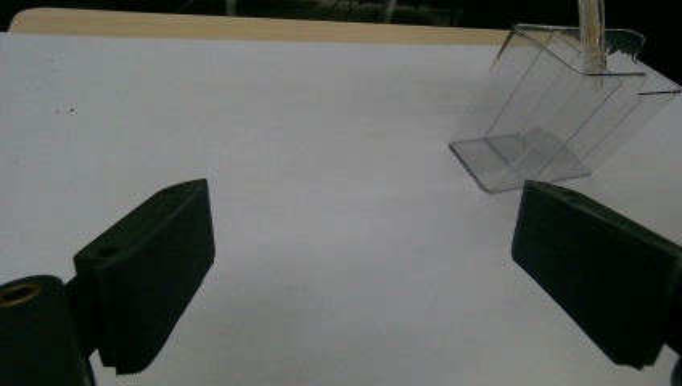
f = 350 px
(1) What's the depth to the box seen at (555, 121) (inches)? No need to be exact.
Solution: Estimated at 9 in.
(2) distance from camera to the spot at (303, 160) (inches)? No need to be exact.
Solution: I'd say 10 in.
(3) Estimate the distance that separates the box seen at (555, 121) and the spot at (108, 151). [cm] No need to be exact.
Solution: roughly 30 cm
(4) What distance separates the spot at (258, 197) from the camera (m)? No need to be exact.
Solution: Looks like 0.23 m.
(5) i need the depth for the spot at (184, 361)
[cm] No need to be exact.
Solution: About 16 cm.
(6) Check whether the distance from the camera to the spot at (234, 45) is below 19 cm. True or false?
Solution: false
